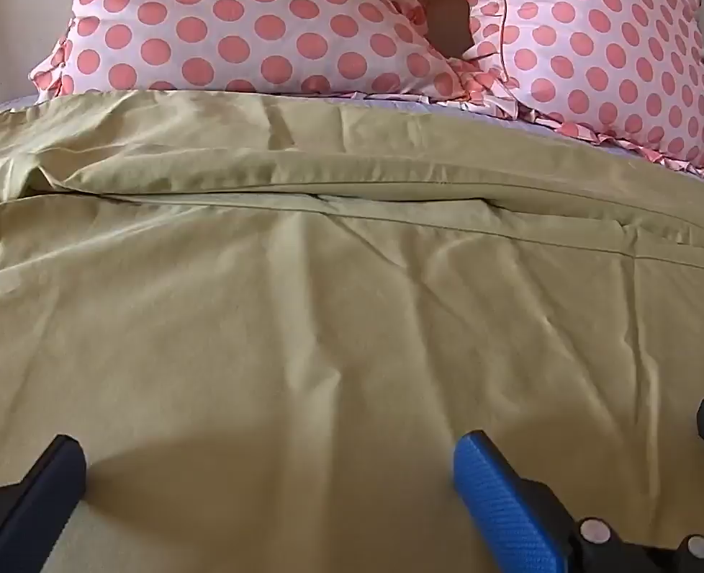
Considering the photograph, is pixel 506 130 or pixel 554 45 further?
pixel 554 45

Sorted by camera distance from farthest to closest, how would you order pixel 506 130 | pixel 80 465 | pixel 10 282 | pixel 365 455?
pixel 506 130, pixel 10 282, pixel 365 455, pixel 80 465

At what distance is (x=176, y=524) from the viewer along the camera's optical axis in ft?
0.294

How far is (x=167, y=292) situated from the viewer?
154mm

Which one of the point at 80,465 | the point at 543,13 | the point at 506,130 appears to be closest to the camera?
the point at 80,465

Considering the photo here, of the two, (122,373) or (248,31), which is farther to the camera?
(248,31)

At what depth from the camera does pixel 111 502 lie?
0.090 metres

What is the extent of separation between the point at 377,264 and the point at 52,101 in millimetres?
357

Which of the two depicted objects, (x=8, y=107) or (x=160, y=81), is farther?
(x=8, y=107)

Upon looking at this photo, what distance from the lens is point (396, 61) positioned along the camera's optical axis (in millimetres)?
399

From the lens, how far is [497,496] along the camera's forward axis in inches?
3.45

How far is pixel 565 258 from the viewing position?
0.692 ft

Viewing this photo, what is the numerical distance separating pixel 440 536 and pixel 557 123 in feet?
1.538

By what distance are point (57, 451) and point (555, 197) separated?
265mm

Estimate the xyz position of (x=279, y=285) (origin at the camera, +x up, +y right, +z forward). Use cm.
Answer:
(0.0, -2.7, 16.6)

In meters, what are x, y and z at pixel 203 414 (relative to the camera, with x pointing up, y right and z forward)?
(-0.036, -0.042, 0.116)

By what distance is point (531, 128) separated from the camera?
423mm

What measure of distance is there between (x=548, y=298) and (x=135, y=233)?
18.5cm

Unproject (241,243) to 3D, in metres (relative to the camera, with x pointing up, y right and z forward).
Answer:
(0.019, -0.047, 0.185)

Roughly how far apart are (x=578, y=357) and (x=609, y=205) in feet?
0.477

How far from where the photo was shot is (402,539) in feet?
0.314

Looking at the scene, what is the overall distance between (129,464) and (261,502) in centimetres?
3.8

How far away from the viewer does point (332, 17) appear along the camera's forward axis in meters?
0.376
